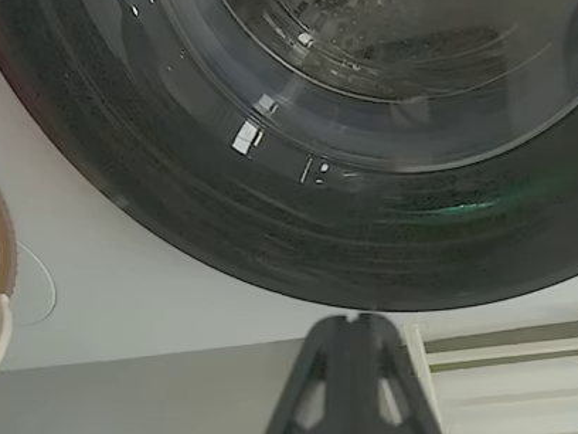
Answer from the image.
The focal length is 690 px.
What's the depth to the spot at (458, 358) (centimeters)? ~190.3 cm
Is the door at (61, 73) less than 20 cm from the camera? nope
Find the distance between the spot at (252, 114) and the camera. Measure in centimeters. ~47.7 cm
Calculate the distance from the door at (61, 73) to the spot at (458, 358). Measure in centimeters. ~166.6 cm
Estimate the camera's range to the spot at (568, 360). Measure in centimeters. ~188.5 cm
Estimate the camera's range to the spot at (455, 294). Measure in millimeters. ~461 mm
